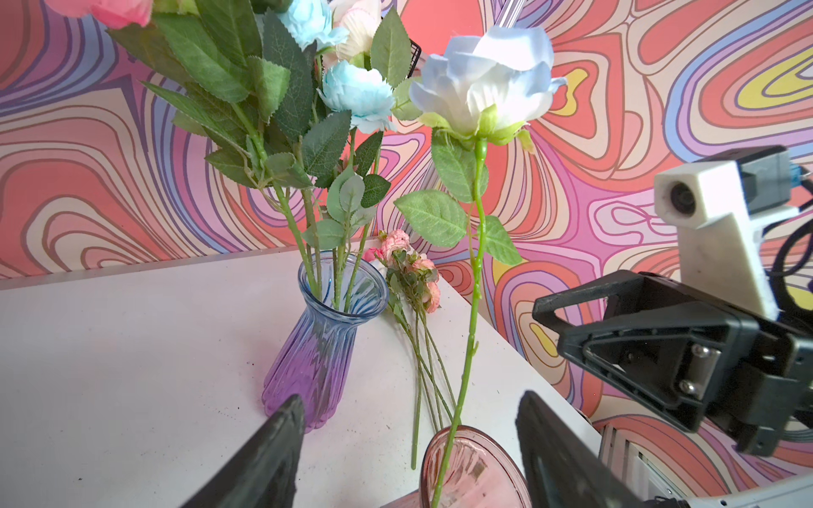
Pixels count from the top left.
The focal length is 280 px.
Suppose a lens blur is added that grows stronger with distance from the camera. Which of the pale blue rose seen at [484, 84] or the purple vase seen at [316, 352] would be more blurred?
[A] the pale blue rose [B] the purple vase
B
If the arm must approach the pale blue rose seen at [484, 84] from the side without crossing over the purple vase seen at [316, 352] in the image, should it come from the right or left?
[A] right [B] left
A
Suppose the pale blue rose seen at [484, 84] leans over sideways onto the purple vase seen at [316, 352]. Which side of the pale blue rose seen at [484, 84] should be propped, left or right, camera's view?
[A] right [B] left
B
To make the pale blue rose seen at [484, 84] as far from the camera as the purple vase seen at [316, 352], which way would the pale blue rose seen at [484, 84] need to move, toward the camera or away from the camera?
[A] toward the camera [B] away from the camera
B
